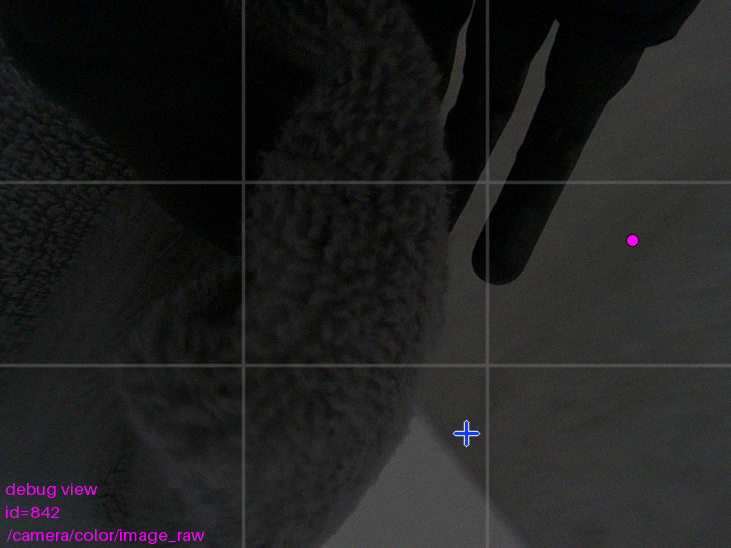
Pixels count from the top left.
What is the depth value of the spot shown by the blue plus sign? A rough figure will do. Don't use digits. five hundred seventy-eight millimetres
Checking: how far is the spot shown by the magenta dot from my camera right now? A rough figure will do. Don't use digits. five hundred fifty-five millimetres
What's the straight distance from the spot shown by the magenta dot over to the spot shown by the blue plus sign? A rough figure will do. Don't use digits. three hundred nineteen millimetres
